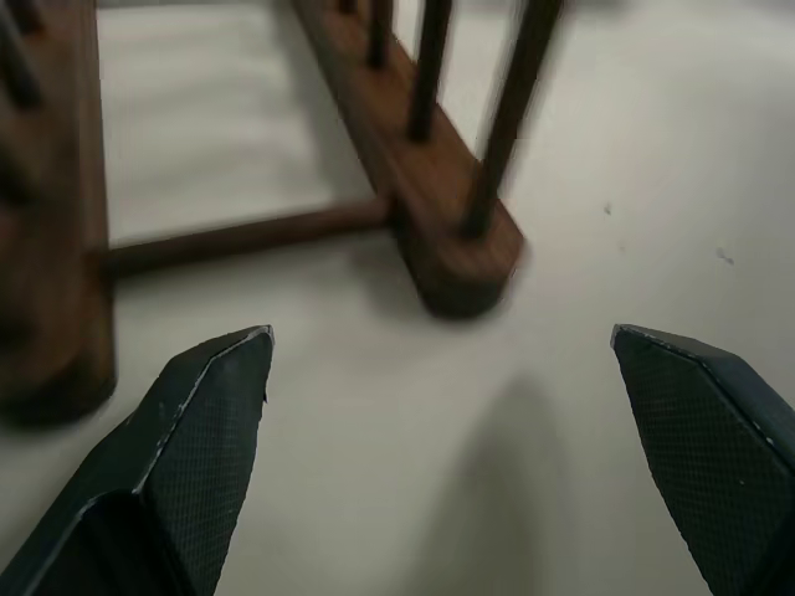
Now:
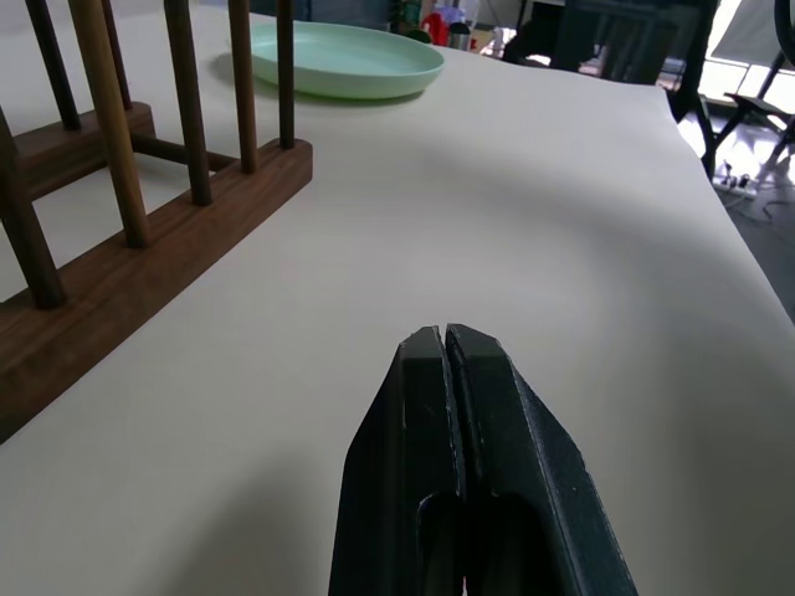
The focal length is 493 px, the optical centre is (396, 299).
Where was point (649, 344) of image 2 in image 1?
[753, 103]
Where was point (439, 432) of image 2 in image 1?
on the gripper
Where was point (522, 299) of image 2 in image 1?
[641, 51]
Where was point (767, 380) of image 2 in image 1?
out of view
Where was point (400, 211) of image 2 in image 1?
out of view
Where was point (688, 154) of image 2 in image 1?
out of view
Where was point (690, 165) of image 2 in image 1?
out of view
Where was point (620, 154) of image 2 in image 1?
out of view
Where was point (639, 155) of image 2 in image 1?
out of view
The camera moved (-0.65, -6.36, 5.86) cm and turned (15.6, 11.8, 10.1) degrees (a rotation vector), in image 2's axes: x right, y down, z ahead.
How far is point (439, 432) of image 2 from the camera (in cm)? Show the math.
In image 1: it moves with the camera, so can't triangulate
Depth ≈ 6.6 cm
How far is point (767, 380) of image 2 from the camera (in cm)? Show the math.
In image 1: out of view, so can't triangulate
Depth ≈ 19.2 cm
